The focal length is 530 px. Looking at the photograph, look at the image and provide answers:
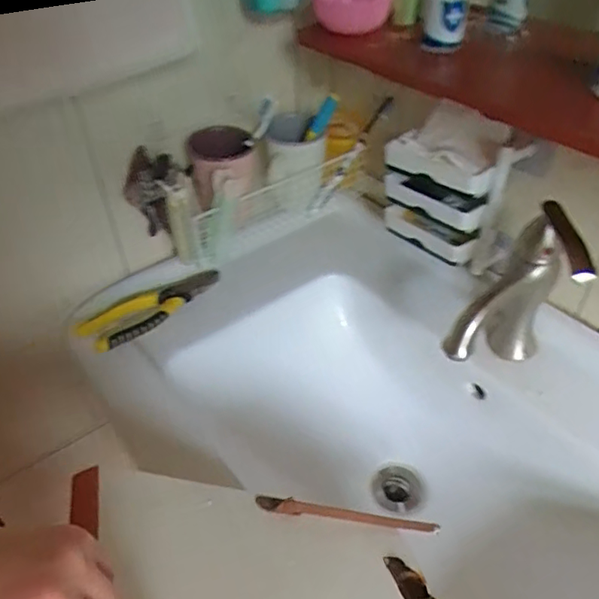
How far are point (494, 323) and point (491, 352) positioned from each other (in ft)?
0.11

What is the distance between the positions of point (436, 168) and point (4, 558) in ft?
1.59

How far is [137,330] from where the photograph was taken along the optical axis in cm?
62.4

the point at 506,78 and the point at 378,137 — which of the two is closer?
the point at 506,78

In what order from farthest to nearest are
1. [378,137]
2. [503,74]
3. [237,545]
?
[378,137] > [503,74] > [237,545]

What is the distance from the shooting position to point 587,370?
561 millimetres

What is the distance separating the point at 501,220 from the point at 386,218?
5.37 inches

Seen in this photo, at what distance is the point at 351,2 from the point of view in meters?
0.55

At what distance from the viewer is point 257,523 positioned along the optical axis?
0.41 m

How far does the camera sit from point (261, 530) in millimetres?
414

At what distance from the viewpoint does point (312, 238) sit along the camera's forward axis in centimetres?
74.3

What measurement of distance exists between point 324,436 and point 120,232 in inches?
14.56

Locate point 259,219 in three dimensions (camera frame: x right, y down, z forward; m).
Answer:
(-0.048, -0.098, 0.653)

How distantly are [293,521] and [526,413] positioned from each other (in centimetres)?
30.5

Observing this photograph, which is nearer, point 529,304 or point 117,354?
point 529,304

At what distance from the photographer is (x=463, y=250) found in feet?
1.99

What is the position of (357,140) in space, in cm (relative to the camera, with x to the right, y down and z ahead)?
(7.0, -19.2, 64.4)

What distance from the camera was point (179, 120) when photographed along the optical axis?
64.5cm

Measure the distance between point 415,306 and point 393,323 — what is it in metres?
0.04

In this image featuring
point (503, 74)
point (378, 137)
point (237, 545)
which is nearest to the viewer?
point (237, 545)

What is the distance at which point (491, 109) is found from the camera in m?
0.54

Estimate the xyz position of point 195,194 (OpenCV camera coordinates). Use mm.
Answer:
(-113, -114, 580)

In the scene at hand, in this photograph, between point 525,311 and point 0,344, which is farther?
point 0,344
